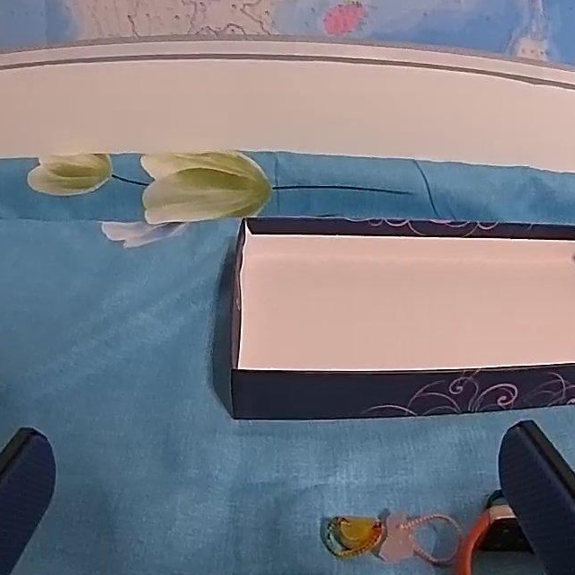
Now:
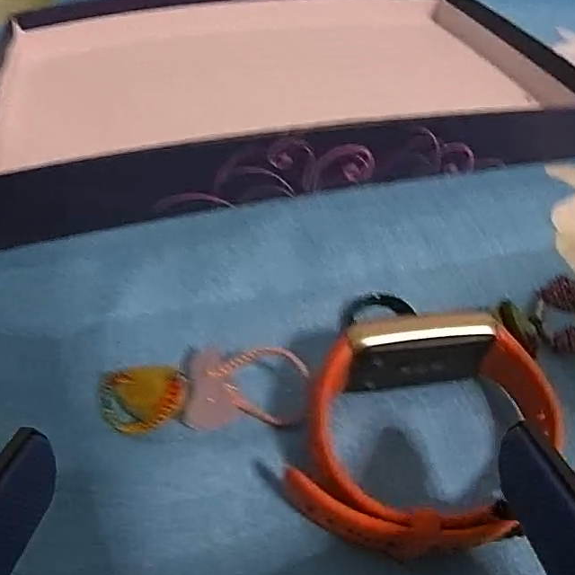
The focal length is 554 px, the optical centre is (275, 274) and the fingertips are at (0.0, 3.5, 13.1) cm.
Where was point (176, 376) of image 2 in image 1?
[377, 525]
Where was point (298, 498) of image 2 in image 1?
out of view
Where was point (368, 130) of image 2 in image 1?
[518, 372]
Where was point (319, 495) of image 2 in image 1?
out of view
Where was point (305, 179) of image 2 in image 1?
[470, 403]
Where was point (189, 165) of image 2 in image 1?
[396, 388]
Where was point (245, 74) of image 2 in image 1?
[429, 306]
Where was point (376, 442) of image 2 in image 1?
out of view
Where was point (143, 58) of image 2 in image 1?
[350, 279]
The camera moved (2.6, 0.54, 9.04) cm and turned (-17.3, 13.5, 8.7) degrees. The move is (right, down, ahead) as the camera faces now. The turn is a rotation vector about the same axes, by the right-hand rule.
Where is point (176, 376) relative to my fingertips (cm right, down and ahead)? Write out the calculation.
Same point in image 1: (377, 525)
Lens distortion: too large to triangulate
Depth by eye ≈ 14.3 cm
Right of the camera = (x − centre x) × depth / focal length = (176 − 275) × 14.3 / 554 = -2.6 cm
Down from the camera = (y − centre y) × depth / focal length = (376 − 274) × 14.3 / 554 = 2.6 cm
Offset = (right, down, depth) − fingertips = (-2.6, 2.6, 14.3) − (0.0, 3.5, 13.1) = (-2.6, -0.9, 1.2) cm
Between the fingers? maybe
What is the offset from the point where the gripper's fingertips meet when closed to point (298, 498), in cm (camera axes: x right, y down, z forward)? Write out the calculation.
Same point in image 1: out of view, so can't triangulate
Depth by eye ≈ 12.2 cm
Right of the camera ≈ 0.6 cm
Down from the camera ≈ 5.2 cm
Offset = (right, down, depth) − fingertips = (0.6, 5.2, 12.2) − (0.0, 3.5, 13.1) = (0.6, 1.7, -0.9) cm
Between the fingers? maybe
